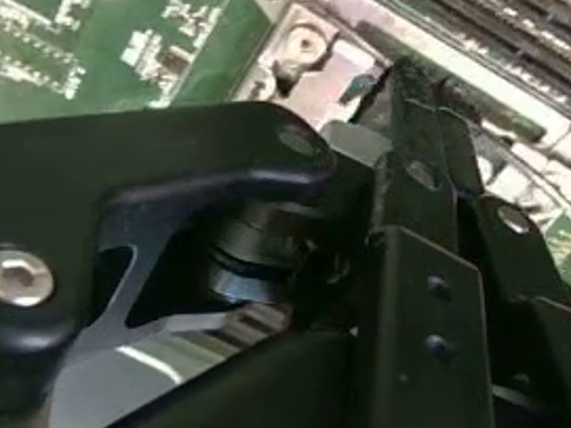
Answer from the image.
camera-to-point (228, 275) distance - 10.9 cm
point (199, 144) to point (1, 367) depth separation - 3.2 cm
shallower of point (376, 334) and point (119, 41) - point (376, 334)
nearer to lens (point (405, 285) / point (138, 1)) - point (405, 285)
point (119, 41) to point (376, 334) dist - 13.6 cm
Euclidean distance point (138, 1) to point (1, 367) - 13.6 cm
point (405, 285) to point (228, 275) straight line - 2.8 cm
